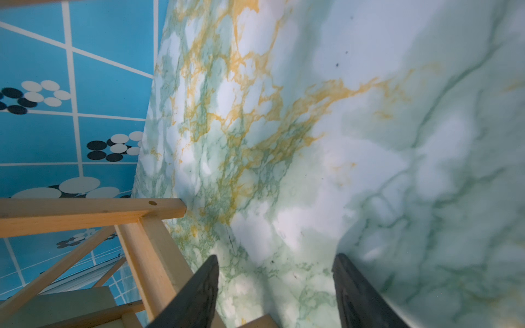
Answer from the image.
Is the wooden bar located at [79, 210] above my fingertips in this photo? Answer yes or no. Yes.
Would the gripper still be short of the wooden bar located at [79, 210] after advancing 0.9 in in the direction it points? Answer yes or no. Yes.
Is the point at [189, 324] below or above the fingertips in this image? Below.
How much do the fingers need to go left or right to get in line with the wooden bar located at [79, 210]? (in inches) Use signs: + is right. -5.9
